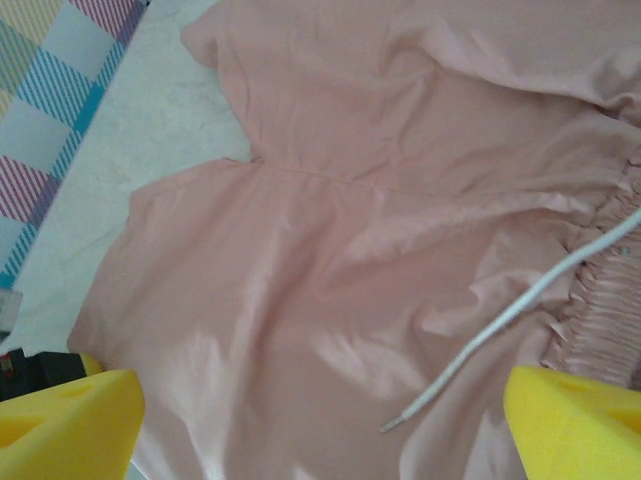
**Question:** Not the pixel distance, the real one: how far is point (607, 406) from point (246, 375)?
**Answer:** Roughly 28.6 cm.

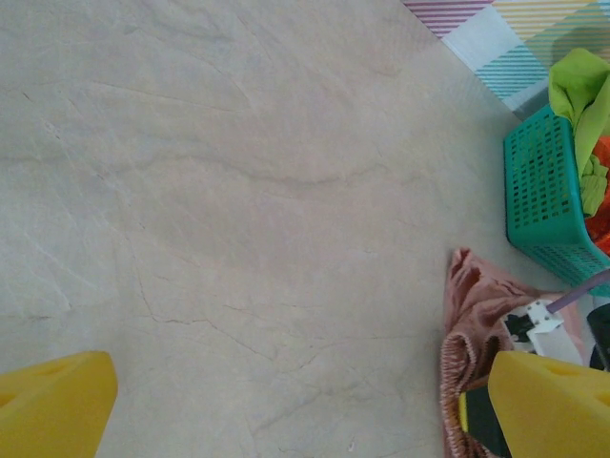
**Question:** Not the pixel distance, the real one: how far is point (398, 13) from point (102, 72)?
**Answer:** Roughly 40.5 cm.

